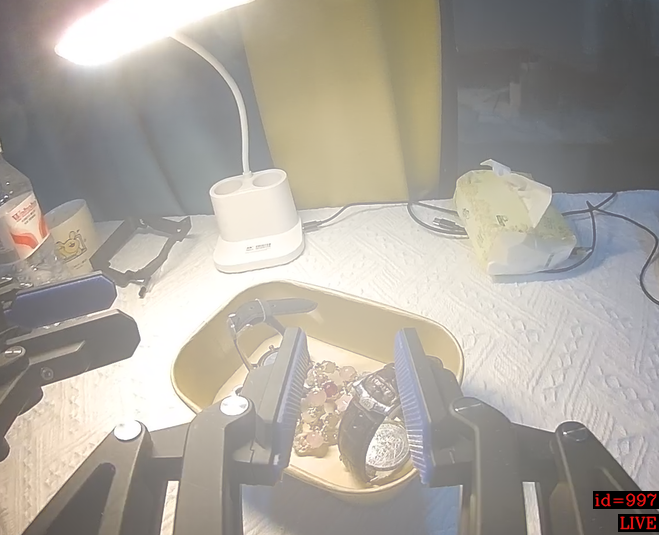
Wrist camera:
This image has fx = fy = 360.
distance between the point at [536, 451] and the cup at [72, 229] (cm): 51
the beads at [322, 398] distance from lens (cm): 21
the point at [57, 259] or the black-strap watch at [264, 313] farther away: point at [57, 259]
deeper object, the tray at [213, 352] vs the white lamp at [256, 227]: white lamp
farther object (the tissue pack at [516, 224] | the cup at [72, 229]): cup
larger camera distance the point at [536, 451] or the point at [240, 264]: point at [240, 264]
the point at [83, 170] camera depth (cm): 47
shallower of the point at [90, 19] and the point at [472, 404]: point at [472, 404]
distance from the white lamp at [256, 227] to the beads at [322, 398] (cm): 23
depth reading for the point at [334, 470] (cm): 19
